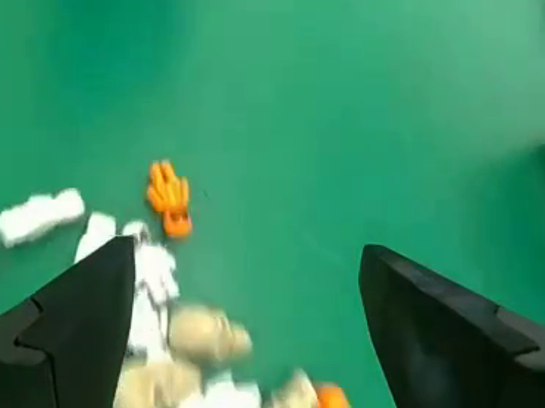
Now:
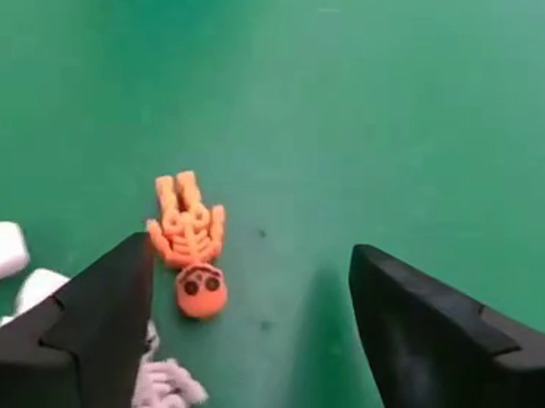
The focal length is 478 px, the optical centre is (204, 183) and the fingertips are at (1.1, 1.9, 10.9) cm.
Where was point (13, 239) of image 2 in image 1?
[77, 201]
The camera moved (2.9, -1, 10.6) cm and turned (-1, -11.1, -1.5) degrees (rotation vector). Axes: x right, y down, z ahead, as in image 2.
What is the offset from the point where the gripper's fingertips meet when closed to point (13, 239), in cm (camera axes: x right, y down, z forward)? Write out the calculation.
In image 1: (77, 201)
Lens distortion: small
With the camera's turn undone = (77, 201) rotated by (1, 11.1, 1.5) degrees = (172, 190)
Shift in x = 172 − 13 = 159 px
Pixels from centre = 172 − 204 = -32 px
Depth = (focal length × move right − pixels from centre × move ahead) ÷ shift = (478 × 2.9 − (-32) × 10.6) ÷ 159 = (1386.2 − (-339.2)) ÷ 159 = 1725.4 ÷ 159 = 10.9 cm
Right of the camera = (x − centre x) × depth ÷ focal length = (13 − 204) × 10.9 ÷ 478 = -4.4 cm
Down from the camera = (y − centre y) × depth ÷ focal length = (239 − 183) × 10.9 ÷ 478 = 1.3 cm
From the fingertips = (right, down, depth) − fingertips = (-4.4, 1.3, 10.9) − (1.1, 1.9, 10.9) = (-5.5, -0.6, 0.0) cm
Between the fingers? no
